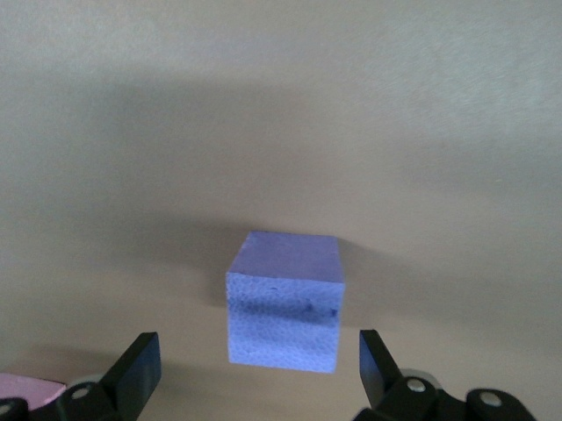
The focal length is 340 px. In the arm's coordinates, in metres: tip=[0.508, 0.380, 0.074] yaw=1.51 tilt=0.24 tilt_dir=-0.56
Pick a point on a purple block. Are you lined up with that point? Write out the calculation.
Purple block: pixel (284, 302)
Spot straight below the gripper: (264, 320)
Gap right in the image ≈ 0.010 m
Gap up in the image ≈ 0.011 m
Image right, in the arm's axes = (cos(yaw), sin(yaw)) = (cos(1.51), sin(1.51)) = (0.061, 0.998)
Image up, in the arm's axes = (-sin(yaw), cos(yaw)) = (-0.998, 0.061)
Move = gap right × image right + gap up × image up = 0.010 × (0.061, 0.998) + 0.011 × (-0.998, 0.061) = (-0.010, 0.011) m
Goal = tip + move = (0.508, 0.380) + (-0.010, 0.011) = (0.498, 0.391) m
Distance to move = √((-0.010)² + 0.011²) = 0.015 m
Lined up (within 0.02 m)? 0.015 < 0.02, so yes
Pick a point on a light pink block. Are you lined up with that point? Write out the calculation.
Light pink block: pixel (27, 386)
Spot straight below the gripper: (264, 320)
Gap right in the image ≈ -0.219 m
Gap up in the image ≈ -0.125 m
Image right, in the arm's axes = (cos(yaw), sin(yaw)) = (cos(1.51), sin(1.51)) = (0.061, 0.998)
Image up, in the arm's axes = (-sin(yaw), cos(yaw)) = (-0.998, 0.061)
Move = gap right × image right + gap up × image up = -0.219 × (0.061, 0.998) + (-0.125) × (-0.998, 0.061) = (0.111, -0.226) m
Goal = tip + move = (0.508, 0.380) + (0.111, -0.226) = (0.619, 0.154) m
Distance to move = √(0.111² + (-0.226)²) = 0.252 m
Lined up (within 0.02 m)? 0.252 ≥ 0.02, so no
